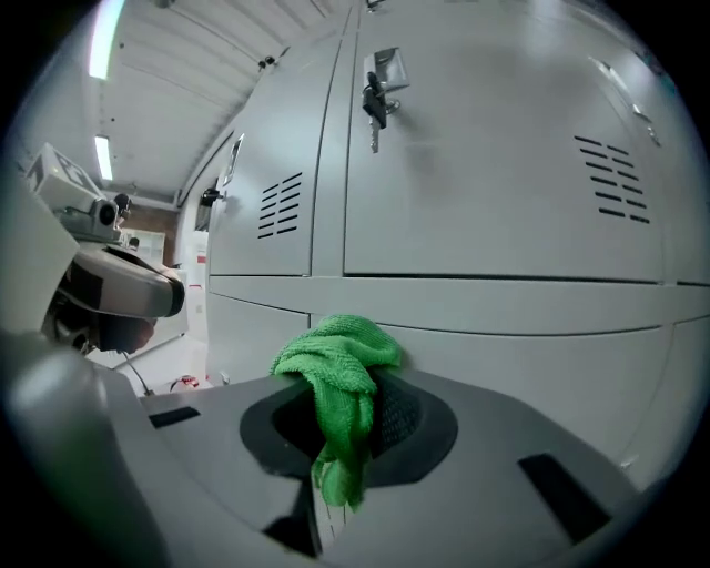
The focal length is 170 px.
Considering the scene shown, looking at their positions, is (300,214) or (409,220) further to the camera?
(300,214)

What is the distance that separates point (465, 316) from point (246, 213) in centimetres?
25.9

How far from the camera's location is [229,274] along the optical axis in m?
0.214

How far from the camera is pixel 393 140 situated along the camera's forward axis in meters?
0.102

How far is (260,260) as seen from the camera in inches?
6.80

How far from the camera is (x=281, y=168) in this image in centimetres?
16.0

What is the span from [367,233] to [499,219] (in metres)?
0.083

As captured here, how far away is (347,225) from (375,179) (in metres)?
0.040

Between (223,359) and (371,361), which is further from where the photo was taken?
(223,359)

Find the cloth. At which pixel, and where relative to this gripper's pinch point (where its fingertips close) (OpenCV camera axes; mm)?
(340, 383), offset (-1, -1, -28)

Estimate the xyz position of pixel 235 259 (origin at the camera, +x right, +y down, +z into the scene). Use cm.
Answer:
(-16.7, -3.1, 20.3)

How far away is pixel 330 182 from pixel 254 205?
120 millimetres

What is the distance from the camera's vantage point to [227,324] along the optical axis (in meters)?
0.219

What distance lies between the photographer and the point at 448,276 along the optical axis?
8.9 centimetres

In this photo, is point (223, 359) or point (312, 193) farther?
point (223, 359)

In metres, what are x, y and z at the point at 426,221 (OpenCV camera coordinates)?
(0.043, -0.037, 0.094)

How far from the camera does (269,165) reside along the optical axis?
17.3cm

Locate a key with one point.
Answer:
(375, 104)

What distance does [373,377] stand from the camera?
90mm
